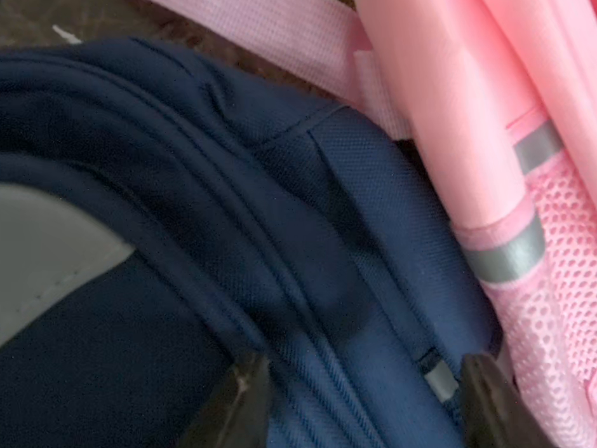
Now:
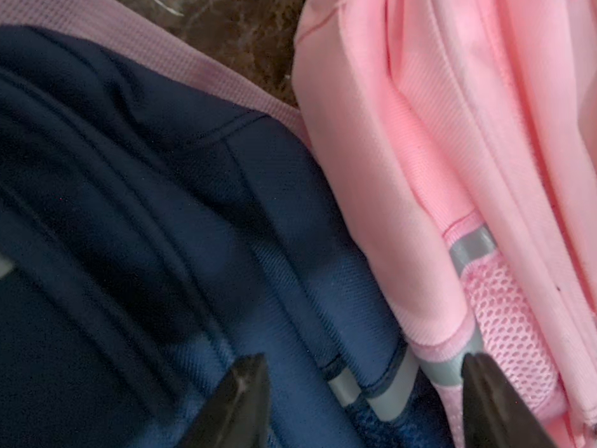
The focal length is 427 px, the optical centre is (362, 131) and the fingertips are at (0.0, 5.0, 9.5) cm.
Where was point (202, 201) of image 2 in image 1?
[292, 192]
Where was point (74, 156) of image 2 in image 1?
[178, 152]
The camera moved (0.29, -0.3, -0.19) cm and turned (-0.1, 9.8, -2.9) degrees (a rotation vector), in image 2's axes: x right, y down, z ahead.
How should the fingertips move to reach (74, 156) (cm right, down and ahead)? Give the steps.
Match in image 1: (178, 152)
Lens distortion: small
Corrected for the turn = (178, 152) rotated by (0.1, -9.8, 2.9) degrees = (83, 141)
Parallax in y = 141 - 156 = -15 px
Pixels from centre = 141 - 131 = 10 px
Depth = (focal length · move down - pixels from centre · move ahead) / parallax = (427 · (-0.3) - 10 · (-0.19)) / (-15) = (-128.1 - (-1.9)) / (-15) = -126.2 / (-15) = 8.4 cm
Right of the camera = (x - centre x) · depth / focal length = (74 - 362) · 8.4 / 427 = -5.7 cm
Down from the camera = (y - centre y) · depth / focal length = (156 - 131) · 8.4 / 427 = 0.5 cm
Offset = (right, down, depth) - fingertips = (-5.7, 0.5, 8.4) - (0.0, 5.0, 9.5) = (-5.7, -4.5, -1.1) cm
Between the fingers? no
